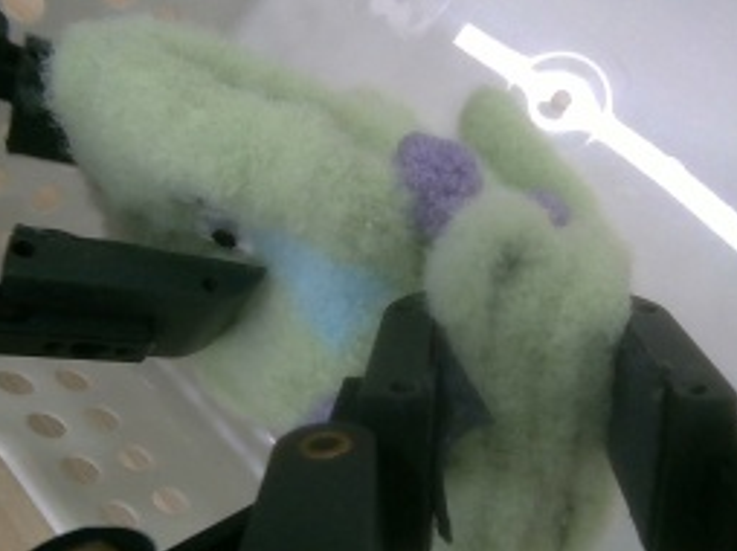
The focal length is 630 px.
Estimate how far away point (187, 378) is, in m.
0.182
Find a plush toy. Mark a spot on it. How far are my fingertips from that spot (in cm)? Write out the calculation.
Where the fingertips would meet: pixel (509, 347), depth ~ 11.2 cm
Plush toy: pixel (253, 163), depth ~ 9.0 cm
Forward = object depth - fingertip depth = 9.0 - 11.2 = -2.2 cm
Right of the fingertips ~ -3.8 cm
Down from the fingertips ~ -2.8 cm
Distance = sqrt(forward**2 + right**2 + down**2) = sqrt((-2.2)**2 + (-3.8)**2 + (-2.8)**2) = 5.2 cm
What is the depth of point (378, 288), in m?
0.094
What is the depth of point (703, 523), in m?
0.074
